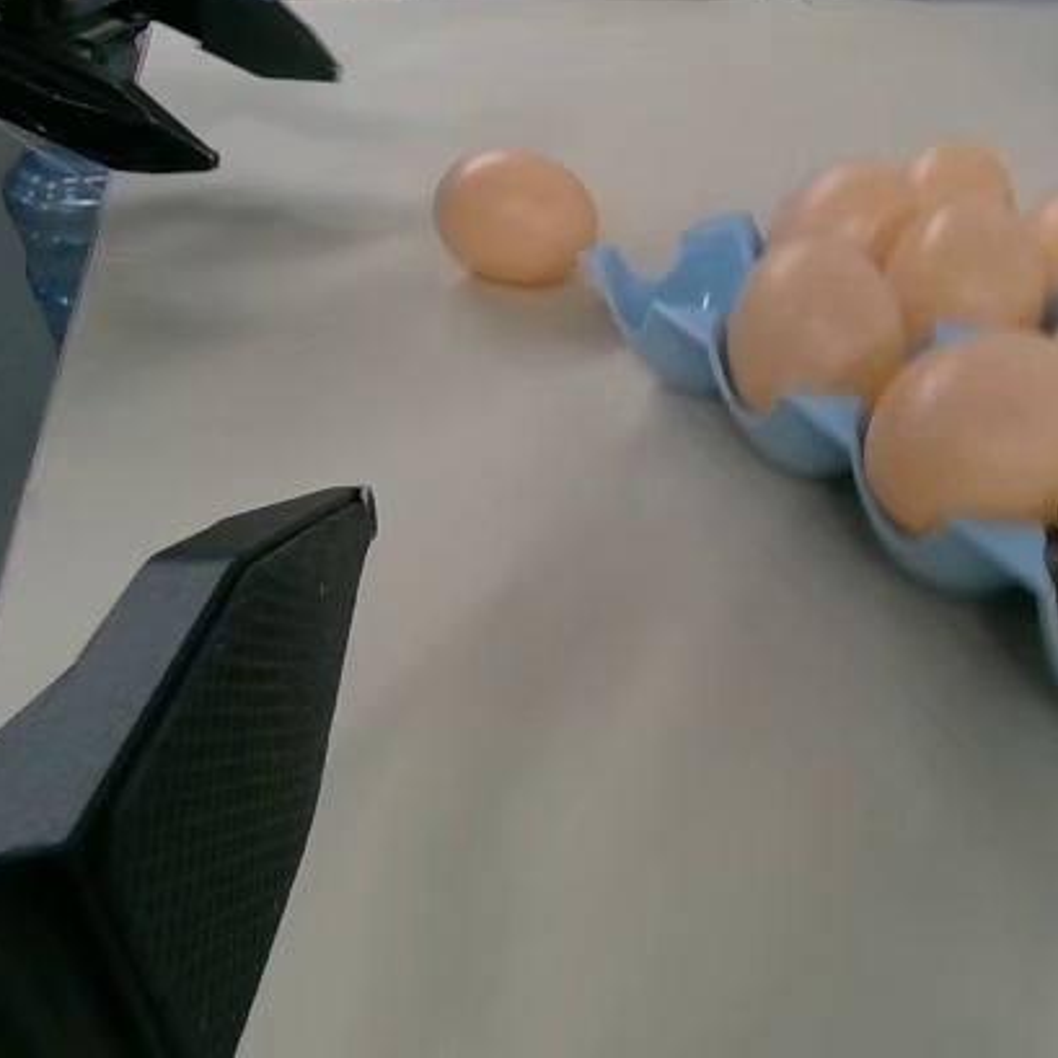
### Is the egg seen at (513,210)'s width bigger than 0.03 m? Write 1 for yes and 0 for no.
1

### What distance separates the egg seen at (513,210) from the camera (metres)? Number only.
0.313

